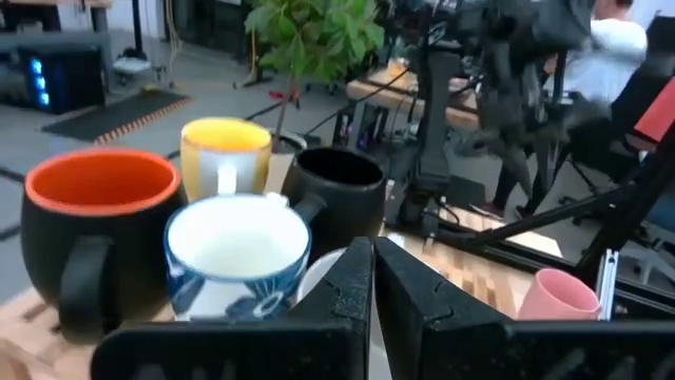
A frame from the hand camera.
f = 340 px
**Question:** What's the distance to the white mug at (x=237, y=253) from the camera position? No need to be exact. Answer in a sentence.
**Answer:** The estimated depth of the white mug at (x=237, y=253) from the camera is 21cm.

**Question:** Please give distance of the white mug at (x=237, y=253) from the spot at (x=387, y=89). No need to be exact. Answer in a sentence.
**Answer:** Going straight from the white mug at (x=237, y=253) to the spot at (x=387, y=89) covers 214cm.

**Question:** how far is it the spot at (x=118, y=128) to the spot at (x=87, y=117)
No need to be exact. Answer in a sentence.
**Answer:** The segment joining the spot at (x=118, y=128) and the spot at (x=87, y=117) has a length of 37cm.

**Question:** Taking 700cm as the threshold, is the spot at (x=87, y=117) beyond it from the camera?
**Answer:** no

**Question:** depth from camera for the spot at (x=118, y=128)
No need to be exact. Answer in a sentence.
**Answer:** The z-distance from the camera to the spot at (x=118, y=128) is 293cm.

**Question:** What's the range from the camera to the spot at (x=65, y=262)? No need to be exact. Answer in a sentence.
**Answer:** The spot at (x=65, y=262) lies at roughly 20cm from the camera.

**Question:** Where along the depth axis is the spot at (x=97, y=245), counting from the camera? No need to be exact. Answer in a sentence.
**Answer:** The distance between the lens and the spot at (x=97, y=245) is 20cm.

